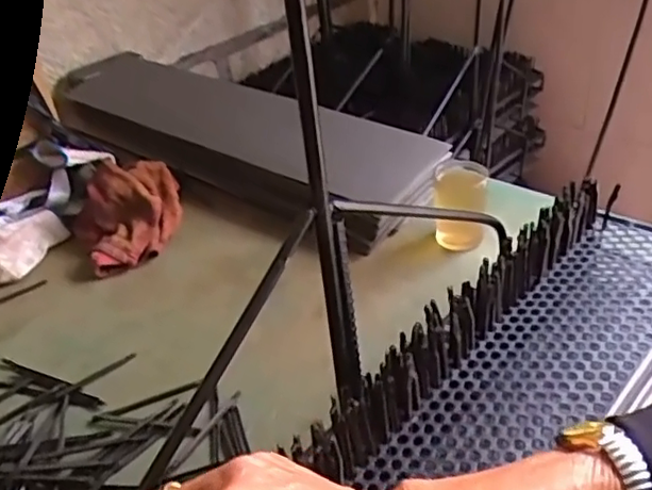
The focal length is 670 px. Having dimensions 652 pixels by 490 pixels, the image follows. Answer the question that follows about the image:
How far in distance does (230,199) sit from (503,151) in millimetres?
796

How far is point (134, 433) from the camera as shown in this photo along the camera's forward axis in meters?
0.57

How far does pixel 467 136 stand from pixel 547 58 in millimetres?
315

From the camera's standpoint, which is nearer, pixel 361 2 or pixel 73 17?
pixel 73 17

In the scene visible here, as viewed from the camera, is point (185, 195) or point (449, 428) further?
point (185, 195)

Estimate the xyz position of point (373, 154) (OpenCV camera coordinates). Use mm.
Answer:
(62, -116, 864)

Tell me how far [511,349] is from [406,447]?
0.11 metres

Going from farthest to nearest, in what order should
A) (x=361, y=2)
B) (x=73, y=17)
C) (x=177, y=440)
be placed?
(x=361, y=2) > (x=73, y=17) > (x=177, y=440)

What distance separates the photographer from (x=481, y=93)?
1.29 metres

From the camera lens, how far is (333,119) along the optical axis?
2.843 feet

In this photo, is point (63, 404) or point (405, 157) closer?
point (63, 404)

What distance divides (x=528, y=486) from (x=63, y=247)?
674 mm

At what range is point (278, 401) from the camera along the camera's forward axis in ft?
1.94

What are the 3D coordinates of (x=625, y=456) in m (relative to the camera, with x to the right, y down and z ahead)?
(0.144, 0.101, 0.321)

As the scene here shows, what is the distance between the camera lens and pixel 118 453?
54.5 cm

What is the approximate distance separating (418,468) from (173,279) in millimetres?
409

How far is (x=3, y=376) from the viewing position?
647mm

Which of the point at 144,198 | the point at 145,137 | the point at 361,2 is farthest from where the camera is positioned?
the point at 361,2

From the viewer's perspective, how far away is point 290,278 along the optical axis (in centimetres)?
77.2

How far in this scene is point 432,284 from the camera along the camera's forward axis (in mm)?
705

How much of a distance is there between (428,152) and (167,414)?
1.473 ft

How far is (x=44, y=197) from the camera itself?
2.786 feet

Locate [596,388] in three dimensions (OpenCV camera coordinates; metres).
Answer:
(0.181, 0.096, 0.447)
